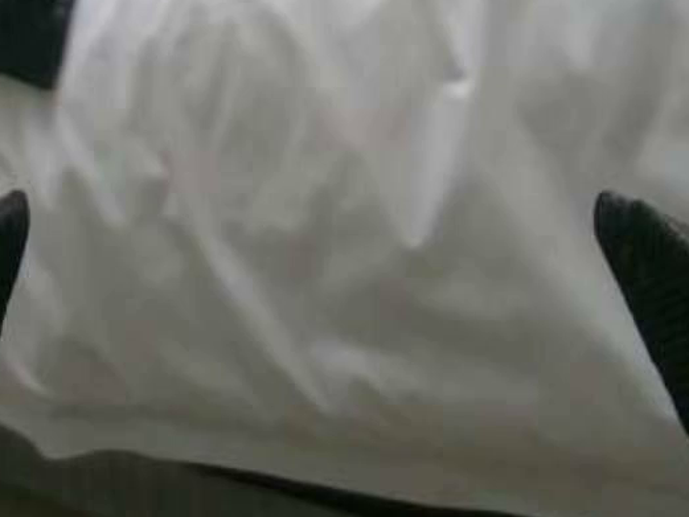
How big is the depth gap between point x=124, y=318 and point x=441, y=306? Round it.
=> 9 cm
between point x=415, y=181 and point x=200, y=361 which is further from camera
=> point x=200, y=361
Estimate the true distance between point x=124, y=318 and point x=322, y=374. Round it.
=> 15 cm
